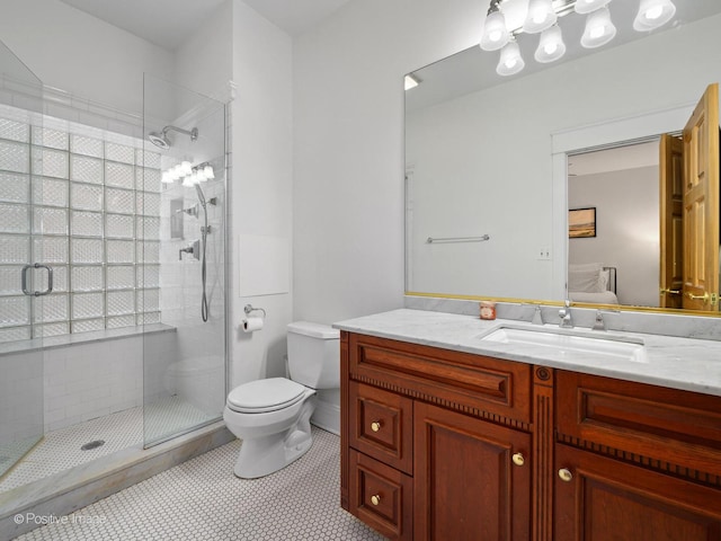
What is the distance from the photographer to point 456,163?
1.79 meters

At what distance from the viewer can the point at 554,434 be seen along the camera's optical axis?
0.96 m

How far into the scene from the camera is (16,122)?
200cm

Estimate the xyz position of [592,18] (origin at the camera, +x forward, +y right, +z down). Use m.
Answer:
(1.36, 0.91, -0.99)

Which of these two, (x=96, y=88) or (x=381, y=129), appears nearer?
(x=381, y=129)

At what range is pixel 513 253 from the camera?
1616mm

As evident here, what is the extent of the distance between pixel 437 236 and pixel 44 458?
97.5 inches

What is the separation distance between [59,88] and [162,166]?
0.96 meters

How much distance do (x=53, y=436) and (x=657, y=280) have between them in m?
3.31

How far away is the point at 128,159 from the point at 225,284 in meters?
1.35

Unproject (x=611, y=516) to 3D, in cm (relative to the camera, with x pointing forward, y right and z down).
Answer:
(88, 64, 63)

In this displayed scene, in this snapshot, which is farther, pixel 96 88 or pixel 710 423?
pixel 96 88

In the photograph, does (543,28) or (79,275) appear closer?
(543,28)

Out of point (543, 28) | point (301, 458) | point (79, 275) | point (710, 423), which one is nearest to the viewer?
point (710, 423)

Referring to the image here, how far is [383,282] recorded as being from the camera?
2102 mm

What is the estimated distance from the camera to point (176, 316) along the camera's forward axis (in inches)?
91.7

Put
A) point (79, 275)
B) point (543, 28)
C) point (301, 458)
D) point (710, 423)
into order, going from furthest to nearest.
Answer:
point (79, 275) > point (301, 458) > point (543, 28) > point (710, 423)

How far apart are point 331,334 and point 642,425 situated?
4.90 feet

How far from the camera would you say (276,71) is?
2.49m

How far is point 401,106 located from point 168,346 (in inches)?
81.4

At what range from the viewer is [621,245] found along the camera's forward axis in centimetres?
136

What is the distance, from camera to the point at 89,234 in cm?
247

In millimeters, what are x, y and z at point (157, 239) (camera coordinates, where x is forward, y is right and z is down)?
(2484, -1467, -224)
